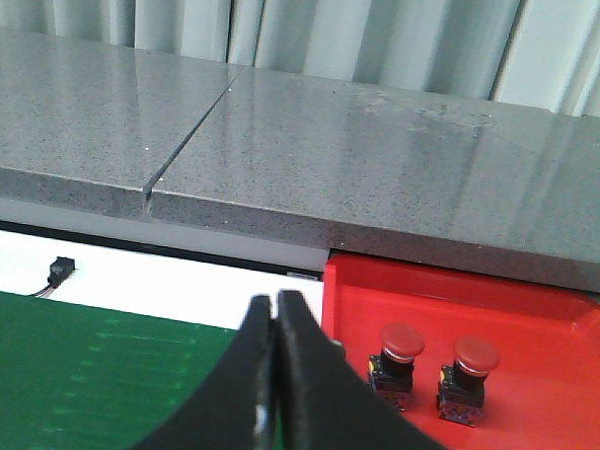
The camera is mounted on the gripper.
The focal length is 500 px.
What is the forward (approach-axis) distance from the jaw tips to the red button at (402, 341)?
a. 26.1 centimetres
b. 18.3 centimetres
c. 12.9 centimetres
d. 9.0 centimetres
a
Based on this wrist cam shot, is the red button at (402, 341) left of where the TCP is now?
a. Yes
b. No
b
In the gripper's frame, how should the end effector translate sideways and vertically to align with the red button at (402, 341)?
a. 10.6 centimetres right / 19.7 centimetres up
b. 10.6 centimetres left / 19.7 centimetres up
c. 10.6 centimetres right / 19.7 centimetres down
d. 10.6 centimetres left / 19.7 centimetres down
c
